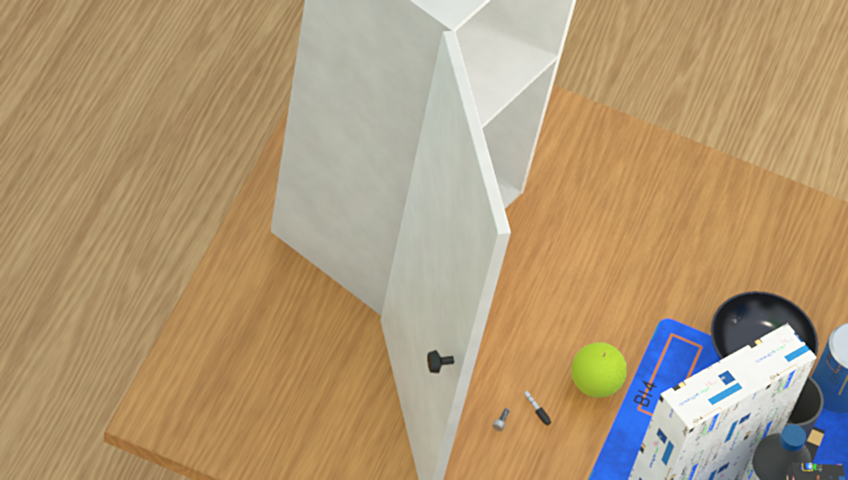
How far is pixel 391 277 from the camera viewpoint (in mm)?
3490

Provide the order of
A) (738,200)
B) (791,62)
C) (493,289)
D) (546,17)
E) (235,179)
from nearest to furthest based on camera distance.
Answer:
(493,289)
(546,17)
(738,200)
(235,179)
(791,62)

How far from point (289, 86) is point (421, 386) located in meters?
1.448

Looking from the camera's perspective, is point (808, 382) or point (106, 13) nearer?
point (808, 382)

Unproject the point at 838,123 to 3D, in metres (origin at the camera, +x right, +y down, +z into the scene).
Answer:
(0.721, -0.203, 4.858)

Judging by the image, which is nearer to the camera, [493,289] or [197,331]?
[493,289]

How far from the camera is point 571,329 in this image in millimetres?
3615

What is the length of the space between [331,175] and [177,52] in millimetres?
1357

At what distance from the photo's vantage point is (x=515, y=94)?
343.8 cm

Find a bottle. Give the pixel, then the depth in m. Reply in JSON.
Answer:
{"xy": [778, 454], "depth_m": 3.365}

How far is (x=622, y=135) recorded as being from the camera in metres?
3.807

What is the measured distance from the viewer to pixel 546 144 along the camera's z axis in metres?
3.781

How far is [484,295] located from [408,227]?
1.104 feet

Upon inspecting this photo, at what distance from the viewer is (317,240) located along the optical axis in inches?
140.81

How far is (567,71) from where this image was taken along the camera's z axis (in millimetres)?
4845

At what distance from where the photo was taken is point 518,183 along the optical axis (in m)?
3.711

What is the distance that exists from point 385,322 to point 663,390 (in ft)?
1.205

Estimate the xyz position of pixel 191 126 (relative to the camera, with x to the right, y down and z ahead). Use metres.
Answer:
(-0.389, -0.190, 4.672)

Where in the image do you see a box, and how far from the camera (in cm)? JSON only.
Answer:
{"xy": [725, 412], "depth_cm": 324.8}
